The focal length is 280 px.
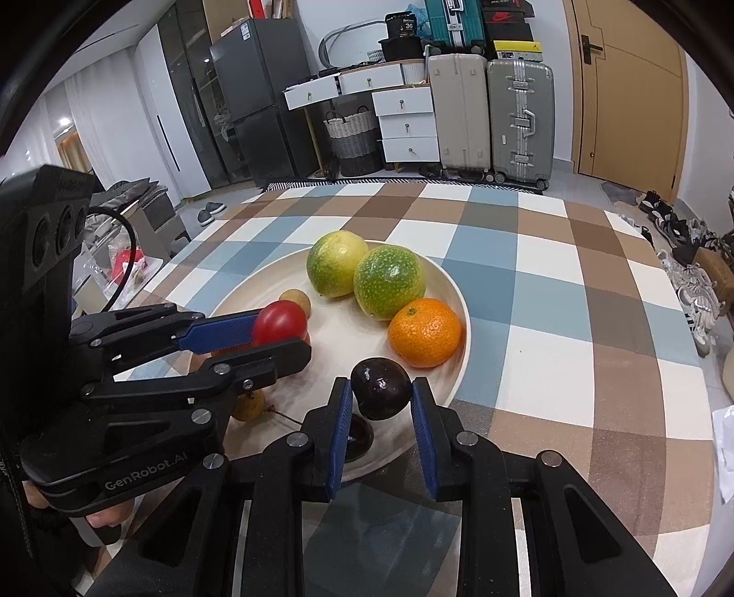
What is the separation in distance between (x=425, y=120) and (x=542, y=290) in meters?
1.775

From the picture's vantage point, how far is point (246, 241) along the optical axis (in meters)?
0.401

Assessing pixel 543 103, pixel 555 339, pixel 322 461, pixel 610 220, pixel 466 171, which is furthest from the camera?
pixel 466 171

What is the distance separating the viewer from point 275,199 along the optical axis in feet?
1.702

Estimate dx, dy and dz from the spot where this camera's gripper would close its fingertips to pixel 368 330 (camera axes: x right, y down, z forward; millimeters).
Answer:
(-11, -26, 99)

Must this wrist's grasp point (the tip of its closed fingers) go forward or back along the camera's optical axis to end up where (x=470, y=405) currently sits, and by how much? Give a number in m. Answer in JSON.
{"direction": "forward", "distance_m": 0.045}

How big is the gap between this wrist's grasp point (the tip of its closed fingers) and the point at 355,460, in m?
0.051

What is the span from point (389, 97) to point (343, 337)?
6.166 ft

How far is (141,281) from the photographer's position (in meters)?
0.658

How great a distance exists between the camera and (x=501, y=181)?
1.571 m

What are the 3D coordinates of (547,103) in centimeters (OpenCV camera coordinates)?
(94.7, -121.1, 102.6)

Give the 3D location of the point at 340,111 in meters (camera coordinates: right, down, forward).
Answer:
(-0.329, -1.681, 1.834)

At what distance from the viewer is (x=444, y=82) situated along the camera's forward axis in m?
1.223

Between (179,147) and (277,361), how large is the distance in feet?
13.148

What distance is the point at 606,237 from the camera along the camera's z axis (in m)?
0.270

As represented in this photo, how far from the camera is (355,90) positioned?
143.2 cm

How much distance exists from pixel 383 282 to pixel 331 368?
76 millimetres

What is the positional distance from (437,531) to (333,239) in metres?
0.225

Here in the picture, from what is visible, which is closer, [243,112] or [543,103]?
[543,103]

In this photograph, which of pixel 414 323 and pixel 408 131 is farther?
pixel 408 131

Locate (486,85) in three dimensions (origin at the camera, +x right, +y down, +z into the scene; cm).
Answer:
(61.9, -135.9, 114.4)

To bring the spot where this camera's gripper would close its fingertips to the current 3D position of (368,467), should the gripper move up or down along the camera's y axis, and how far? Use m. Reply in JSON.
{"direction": "down", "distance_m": 0.040}

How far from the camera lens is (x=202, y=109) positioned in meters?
1.944

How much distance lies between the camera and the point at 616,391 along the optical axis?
0.148m

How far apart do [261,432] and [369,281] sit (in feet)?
0.446

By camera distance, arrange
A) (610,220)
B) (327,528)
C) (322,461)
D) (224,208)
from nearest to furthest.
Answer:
(322,461)
(327,528)
(610,220)
(224,208)

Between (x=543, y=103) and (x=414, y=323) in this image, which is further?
(x=543, y=103)
